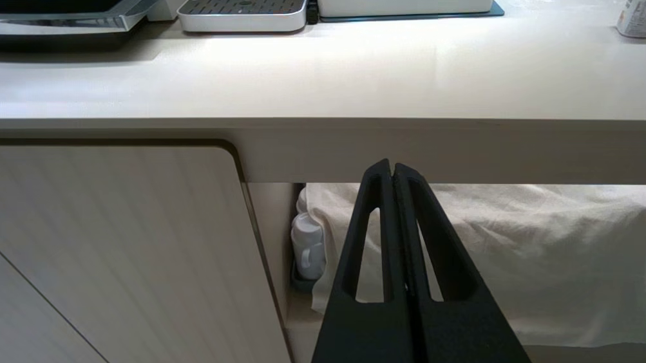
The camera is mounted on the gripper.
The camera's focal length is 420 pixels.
Which is farther out, the surface at [442, 116] or the surface at [12, 36]?
The surface at [12, 36].

Find the distance between the surface at [467, 85] and the camera. Round it. Spell it out.
Fifty centimetres.

Relative to the camera, is the surface at [223, 259] farther off than the surface at [438, 131]?
Yes.

Find the distance between the surface at [229, 246] and the camera. Round it. Spell it out.
Sixty-two centimetres.

